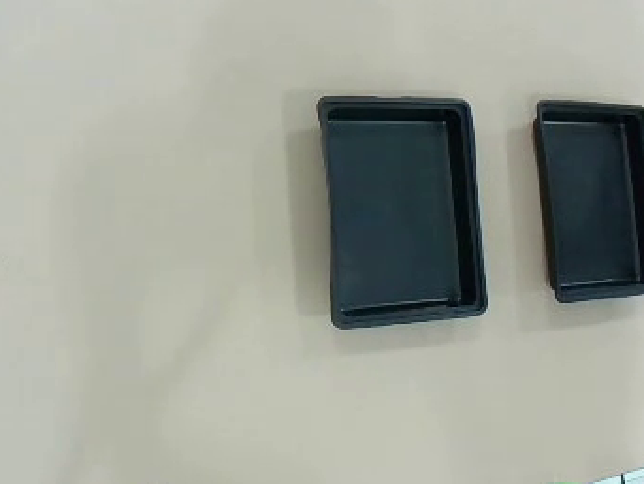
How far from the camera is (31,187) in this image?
1.696ft

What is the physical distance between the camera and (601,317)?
63.6 centimetres

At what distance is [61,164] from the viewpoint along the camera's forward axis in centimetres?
52.4

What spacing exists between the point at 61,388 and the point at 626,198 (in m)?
0.57

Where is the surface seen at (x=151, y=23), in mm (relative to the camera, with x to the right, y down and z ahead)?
(-146, -187, 549)

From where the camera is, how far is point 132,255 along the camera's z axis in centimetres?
53.4

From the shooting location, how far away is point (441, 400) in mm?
589

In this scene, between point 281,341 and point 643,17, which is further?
point 643,17

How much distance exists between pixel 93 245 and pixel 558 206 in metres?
0.43

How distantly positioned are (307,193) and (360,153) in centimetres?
5.9

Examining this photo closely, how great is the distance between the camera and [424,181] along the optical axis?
597 mm

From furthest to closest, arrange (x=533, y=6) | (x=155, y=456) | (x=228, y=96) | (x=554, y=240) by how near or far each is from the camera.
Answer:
(x=533, y=6) > (x=554, y=240) > (x=228, y=96) > (x=155, y=456)

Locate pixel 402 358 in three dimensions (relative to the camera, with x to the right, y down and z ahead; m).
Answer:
(0.070, 0.102, 0.582)

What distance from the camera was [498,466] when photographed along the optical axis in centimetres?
59.8

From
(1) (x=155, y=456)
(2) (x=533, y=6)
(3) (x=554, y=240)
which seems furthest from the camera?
(2) (x=533, y=6)

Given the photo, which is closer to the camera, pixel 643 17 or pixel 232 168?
pixel 232 168

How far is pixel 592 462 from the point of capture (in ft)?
2.05

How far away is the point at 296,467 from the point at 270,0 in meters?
0.41

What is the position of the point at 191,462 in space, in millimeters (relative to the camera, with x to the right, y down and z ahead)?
(-110, 180, 533)

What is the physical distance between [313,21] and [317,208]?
16.8 cm

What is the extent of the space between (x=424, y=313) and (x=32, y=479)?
0.36 metres

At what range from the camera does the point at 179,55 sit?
55.3 centimetres

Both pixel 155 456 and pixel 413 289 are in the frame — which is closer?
pixel 155 456
